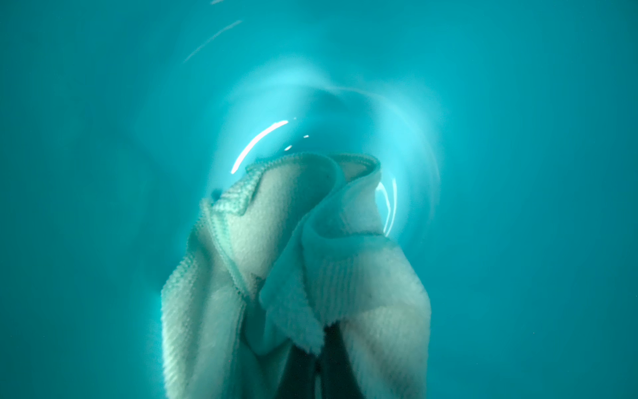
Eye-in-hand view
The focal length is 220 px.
(1) what's the real distance point (312, 310) to point (333, 377)
Report lengths in m.
Solution: about 0.020 metres
(2) Depth reading at point (333, 377) in m?
Solution: about 0.061 metres
(3) From this vantage point, how far off is point (312, 310) in m?
Solution: about 0.079 metres
(4) How far into the scene is point (320, 359), counting from the camera in m?
Solution: about 0.069 metres
